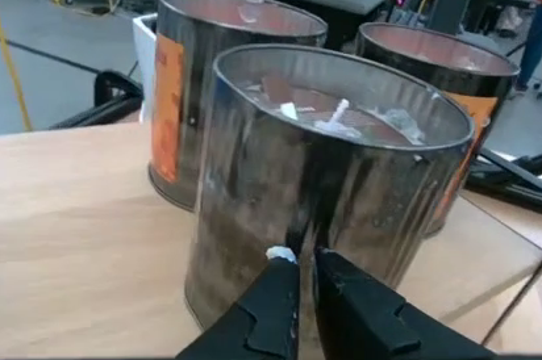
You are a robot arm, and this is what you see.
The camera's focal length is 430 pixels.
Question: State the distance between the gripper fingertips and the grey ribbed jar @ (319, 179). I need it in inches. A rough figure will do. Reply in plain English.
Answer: Right now, the grey ribbed jar @ (319, 179) is 1 in from the gripper tips.

